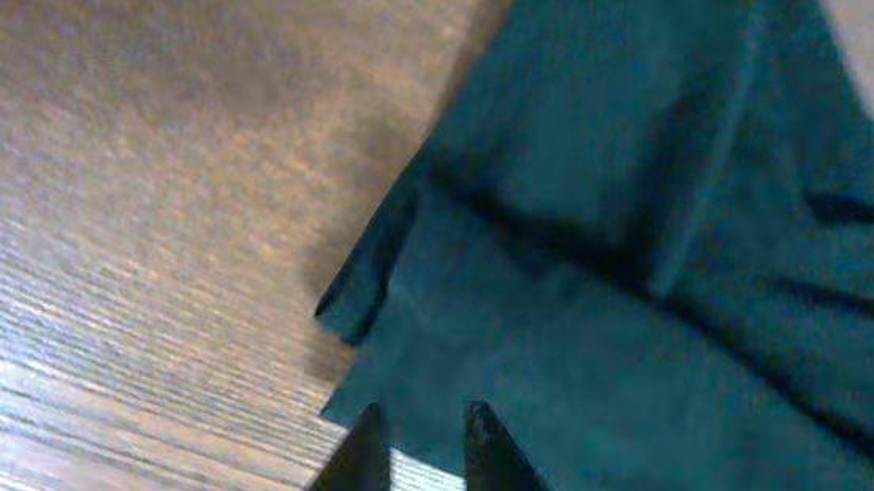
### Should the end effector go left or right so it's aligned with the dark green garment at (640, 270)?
right

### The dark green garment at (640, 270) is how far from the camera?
16.6 centimetres

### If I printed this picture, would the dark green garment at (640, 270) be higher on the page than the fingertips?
yes

